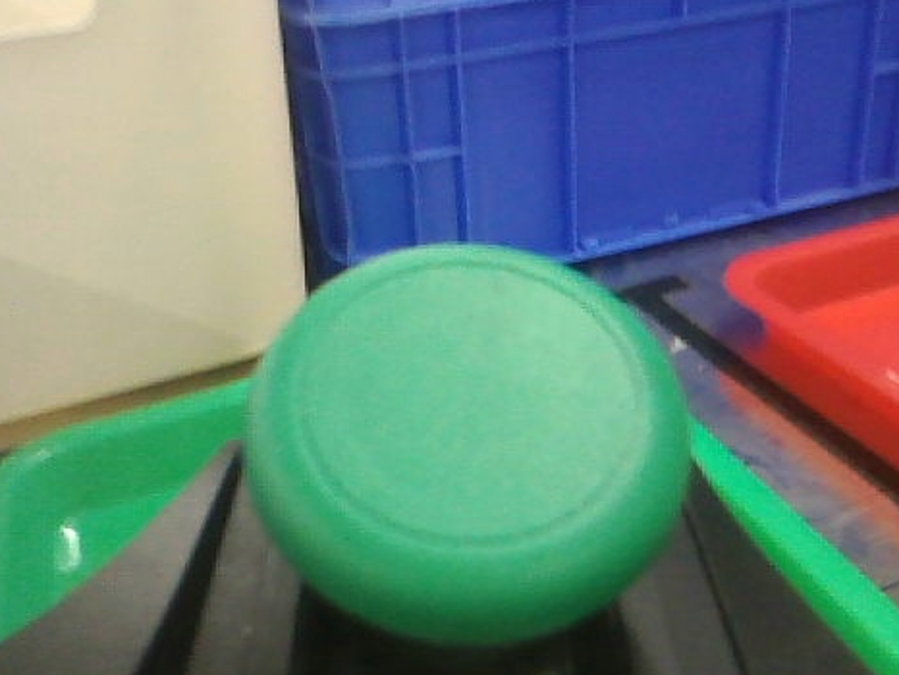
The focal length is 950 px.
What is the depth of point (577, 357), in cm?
8.2
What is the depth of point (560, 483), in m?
0.07
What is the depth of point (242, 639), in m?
0.08
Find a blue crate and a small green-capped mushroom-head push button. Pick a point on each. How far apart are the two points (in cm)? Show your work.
Blue crate: pixel (591, 118), depth ≈ 53.0 cm
Small green-capped mushroom-head push button: pixel (465, 434), depth ≈ 7.6 cm
Gap in the image plane ≈ 12.0 cm
Depth gap = 53.0 − 7.6 = 45.4 cm
Total distance = √(gap in the image plane² + depth gap²) = √(12.0² + 45.4²) = 47.0 cm
